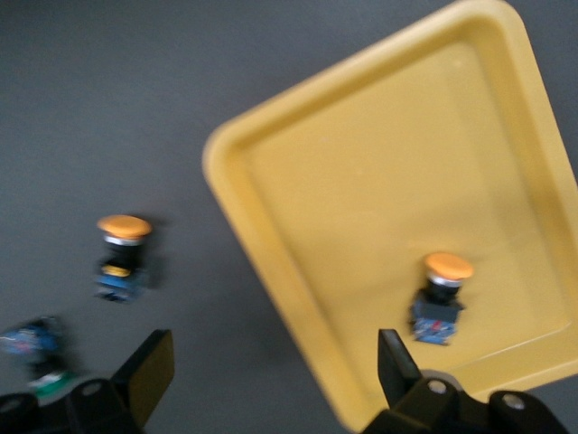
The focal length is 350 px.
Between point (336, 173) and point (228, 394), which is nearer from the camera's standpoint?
point (336, 173)

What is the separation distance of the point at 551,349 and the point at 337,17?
1.165 ft

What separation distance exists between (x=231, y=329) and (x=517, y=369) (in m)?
0.28

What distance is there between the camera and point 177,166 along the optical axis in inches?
12.90

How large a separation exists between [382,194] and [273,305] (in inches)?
6.05

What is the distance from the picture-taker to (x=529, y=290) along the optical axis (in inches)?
12.84

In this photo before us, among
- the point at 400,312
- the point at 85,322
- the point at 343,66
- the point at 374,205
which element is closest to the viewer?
the point at 343,66

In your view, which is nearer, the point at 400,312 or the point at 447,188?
the point at 447,188

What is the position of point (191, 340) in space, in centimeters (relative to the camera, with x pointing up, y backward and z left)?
(-13.1, -37.4, 10.7)

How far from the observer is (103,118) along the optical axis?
0.32 metres

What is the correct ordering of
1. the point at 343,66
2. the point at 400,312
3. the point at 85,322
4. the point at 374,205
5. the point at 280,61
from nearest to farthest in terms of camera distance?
1. the point at 343,66
2. the point at 280,61
3. the point at 374,205
4. the point at 400,312
5. the point at 85,322

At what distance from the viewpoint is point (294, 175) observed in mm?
317

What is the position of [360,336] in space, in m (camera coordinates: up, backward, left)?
(-0.120, -0.353, -0.070)

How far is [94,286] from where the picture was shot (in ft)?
1.21

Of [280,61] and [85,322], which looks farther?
[85,322]

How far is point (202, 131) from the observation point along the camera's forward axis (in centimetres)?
31.7

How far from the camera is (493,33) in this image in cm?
26.1

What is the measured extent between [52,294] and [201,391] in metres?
0.19

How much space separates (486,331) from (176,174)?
336mm

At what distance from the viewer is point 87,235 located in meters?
0.35

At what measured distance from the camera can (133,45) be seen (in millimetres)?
303

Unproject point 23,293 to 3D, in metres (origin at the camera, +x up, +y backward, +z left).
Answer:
(-0.082, -0.378, 0.292)

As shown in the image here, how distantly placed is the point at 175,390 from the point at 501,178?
399 mm
